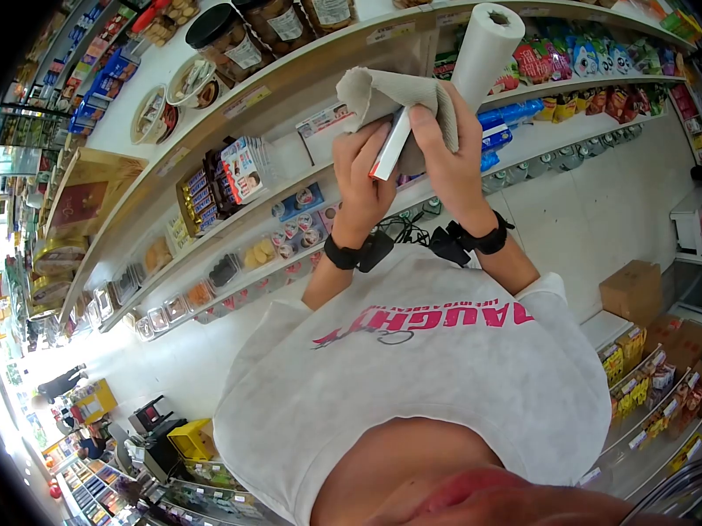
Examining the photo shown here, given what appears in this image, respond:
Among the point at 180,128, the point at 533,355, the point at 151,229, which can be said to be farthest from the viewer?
the point at 151,229

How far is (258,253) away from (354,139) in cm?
99.5

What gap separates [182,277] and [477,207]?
5.192 ft

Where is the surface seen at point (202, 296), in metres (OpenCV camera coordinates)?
(-0.768, 0.168, 1.235)

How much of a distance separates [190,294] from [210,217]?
2.391 ft

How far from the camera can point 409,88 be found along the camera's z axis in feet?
0.554

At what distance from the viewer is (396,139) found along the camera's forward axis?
20.4cm

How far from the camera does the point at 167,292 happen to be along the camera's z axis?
1456mm

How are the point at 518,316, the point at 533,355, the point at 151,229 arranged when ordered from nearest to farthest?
1. the point at 533,355
2. the point at 518,316
3. the point at 151,229

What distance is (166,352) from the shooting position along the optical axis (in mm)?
2055

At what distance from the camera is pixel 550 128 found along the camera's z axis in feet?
3.011

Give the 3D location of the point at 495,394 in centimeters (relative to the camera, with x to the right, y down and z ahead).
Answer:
(12.0, 11.2, 18.4)

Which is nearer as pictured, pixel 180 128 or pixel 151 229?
pixel 180 128

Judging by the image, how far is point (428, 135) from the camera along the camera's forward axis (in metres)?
0.189

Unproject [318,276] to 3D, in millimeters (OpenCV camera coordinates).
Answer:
(-49, 20, 408)

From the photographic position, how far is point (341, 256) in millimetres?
369

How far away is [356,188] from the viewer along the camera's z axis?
0.254 meters

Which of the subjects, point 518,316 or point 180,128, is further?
point 180,128

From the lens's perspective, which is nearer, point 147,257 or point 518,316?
point 518,316

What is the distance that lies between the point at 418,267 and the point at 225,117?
48.5cm

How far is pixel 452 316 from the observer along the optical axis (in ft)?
0.953

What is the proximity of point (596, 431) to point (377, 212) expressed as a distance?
0.328m

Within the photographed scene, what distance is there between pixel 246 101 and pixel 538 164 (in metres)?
1.521
